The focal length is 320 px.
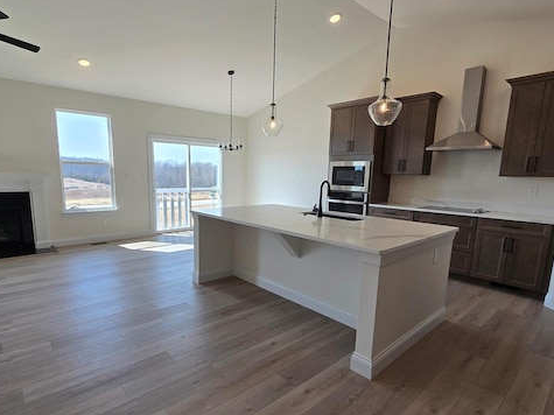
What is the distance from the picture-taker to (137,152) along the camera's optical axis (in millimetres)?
5851

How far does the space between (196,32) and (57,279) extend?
11.5ft

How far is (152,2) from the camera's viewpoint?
11.4ft

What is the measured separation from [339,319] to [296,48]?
4.01 meters

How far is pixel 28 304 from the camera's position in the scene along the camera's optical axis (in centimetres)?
282

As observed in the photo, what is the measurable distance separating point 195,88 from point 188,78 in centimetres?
38

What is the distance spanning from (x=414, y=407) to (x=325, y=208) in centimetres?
393

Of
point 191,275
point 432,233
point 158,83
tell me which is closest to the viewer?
point 432,233

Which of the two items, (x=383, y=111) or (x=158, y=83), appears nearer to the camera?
(x=383, y=111)

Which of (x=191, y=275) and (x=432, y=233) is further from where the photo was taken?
(x=191, y=275)

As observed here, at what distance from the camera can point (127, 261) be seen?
14.2 ft

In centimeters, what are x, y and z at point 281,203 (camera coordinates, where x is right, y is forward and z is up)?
(7, 690, 6)

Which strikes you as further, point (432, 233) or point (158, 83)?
point (158, 83)

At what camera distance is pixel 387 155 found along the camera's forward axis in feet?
16.3

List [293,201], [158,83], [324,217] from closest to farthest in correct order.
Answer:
[324,217] < [158,83] < [293,201]

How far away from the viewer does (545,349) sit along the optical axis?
251cm

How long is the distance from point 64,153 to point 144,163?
4.31ft

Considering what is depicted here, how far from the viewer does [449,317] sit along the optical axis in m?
2.98

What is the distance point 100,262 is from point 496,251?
5.00 meters

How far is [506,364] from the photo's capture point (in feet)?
7.45

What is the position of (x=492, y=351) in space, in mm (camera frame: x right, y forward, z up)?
(1611, 2423, -1094)

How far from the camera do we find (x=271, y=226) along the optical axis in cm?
258

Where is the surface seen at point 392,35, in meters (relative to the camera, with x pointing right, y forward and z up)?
(1.71, 5.10, 2.57)
